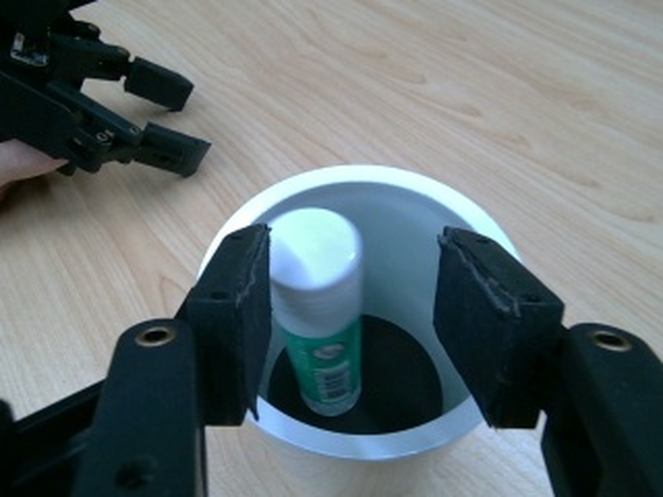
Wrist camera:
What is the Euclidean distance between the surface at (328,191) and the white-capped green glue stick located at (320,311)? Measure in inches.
Looks like 2.1 in.

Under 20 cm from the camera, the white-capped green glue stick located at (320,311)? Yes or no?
yes

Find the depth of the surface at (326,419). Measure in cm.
Depth: 18.0 cm.

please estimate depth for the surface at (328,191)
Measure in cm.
That's 14.1 cm.

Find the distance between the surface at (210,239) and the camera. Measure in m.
About 0.246 m from the camera.

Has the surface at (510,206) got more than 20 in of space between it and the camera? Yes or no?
no

